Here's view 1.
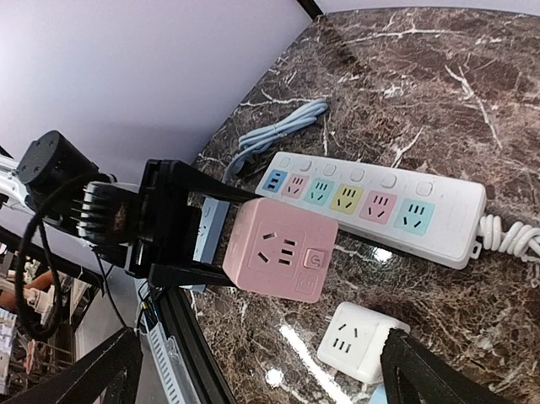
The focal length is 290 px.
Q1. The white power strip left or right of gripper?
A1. Right

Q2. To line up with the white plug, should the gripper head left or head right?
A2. Right

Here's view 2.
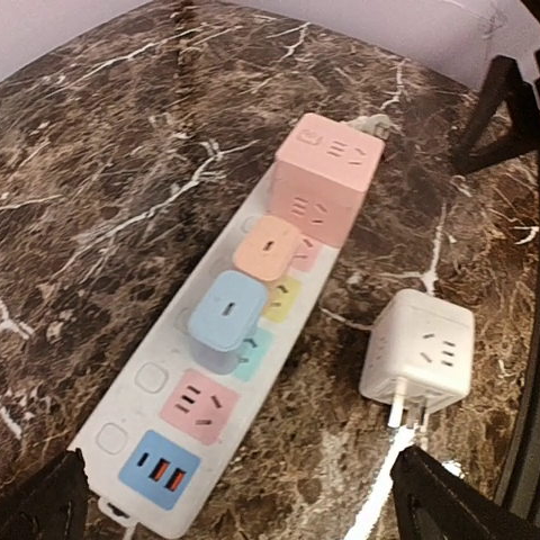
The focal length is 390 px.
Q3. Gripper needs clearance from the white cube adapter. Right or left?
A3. Left

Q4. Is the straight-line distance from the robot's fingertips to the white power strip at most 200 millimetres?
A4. Yes

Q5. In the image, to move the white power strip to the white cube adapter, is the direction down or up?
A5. Up

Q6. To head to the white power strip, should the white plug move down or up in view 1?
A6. Up

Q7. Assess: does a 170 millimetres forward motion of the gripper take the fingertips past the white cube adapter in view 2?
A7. Yes

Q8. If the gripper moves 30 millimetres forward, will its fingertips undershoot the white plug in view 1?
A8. Yes

